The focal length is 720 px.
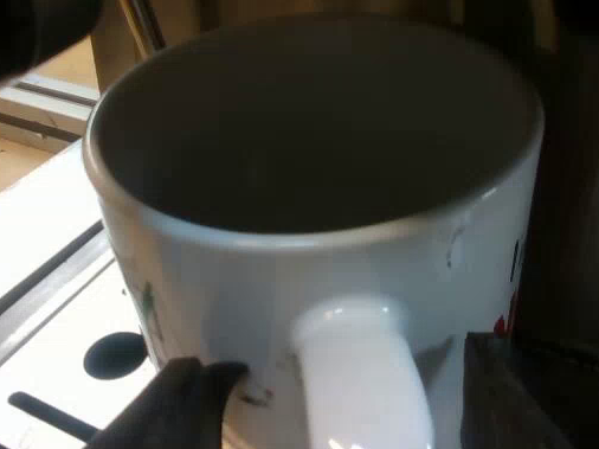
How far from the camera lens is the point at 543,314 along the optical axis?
0.656 ft

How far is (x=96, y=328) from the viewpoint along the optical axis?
225mm

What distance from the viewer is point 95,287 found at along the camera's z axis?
241 millimetres

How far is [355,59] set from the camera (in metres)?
0.160

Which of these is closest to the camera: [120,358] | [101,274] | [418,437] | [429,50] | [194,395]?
[418,437]

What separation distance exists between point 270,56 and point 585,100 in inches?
2.71

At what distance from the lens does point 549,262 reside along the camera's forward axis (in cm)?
18.7

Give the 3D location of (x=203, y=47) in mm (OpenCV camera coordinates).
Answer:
(-21, -38, 157)

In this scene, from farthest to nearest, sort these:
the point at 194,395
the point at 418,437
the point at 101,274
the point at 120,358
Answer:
the point at 101,274, the point at 120,358, the point at 194,395, the point at 418,437

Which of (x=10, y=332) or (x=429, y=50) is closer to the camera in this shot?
(x=429, y=50)

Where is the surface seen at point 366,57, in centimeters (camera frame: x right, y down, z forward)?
(1.5, -3.7, 15.9)

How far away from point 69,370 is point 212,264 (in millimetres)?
124

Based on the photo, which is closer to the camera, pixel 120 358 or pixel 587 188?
pixel 587 188

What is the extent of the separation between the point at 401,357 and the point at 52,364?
5.77 inches

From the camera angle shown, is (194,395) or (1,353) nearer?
(194,395)

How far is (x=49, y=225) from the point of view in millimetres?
278

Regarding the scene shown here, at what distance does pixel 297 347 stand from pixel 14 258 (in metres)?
0.187

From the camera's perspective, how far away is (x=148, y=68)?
15.0 cm

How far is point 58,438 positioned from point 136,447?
115 mm

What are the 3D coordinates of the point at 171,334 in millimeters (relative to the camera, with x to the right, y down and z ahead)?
(-22, 19, 126)

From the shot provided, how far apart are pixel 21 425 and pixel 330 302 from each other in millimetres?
128

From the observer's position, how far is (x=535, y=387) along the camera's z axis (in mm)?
96

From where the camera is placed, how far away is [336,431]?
0.091 metres
